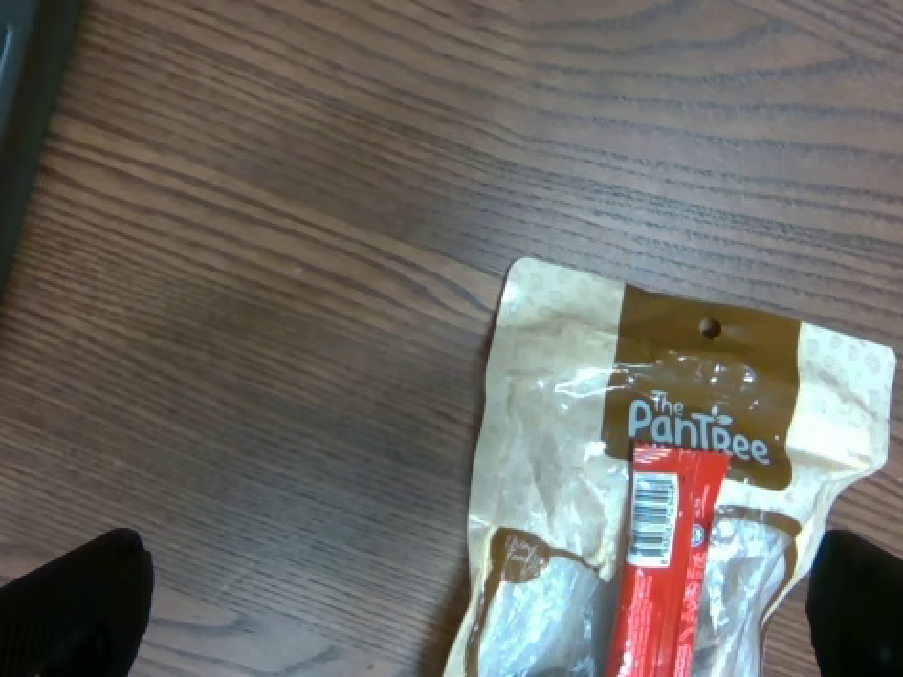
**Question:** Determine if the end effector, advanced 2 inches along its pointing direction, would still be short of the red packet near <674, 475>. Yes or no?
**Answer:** Yes

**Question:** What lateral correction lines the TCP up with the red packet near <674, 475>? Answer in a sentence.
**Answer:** To line the gripper up with the red packet near <674, 475>, it needs to move 7.1 centimeters to the right.

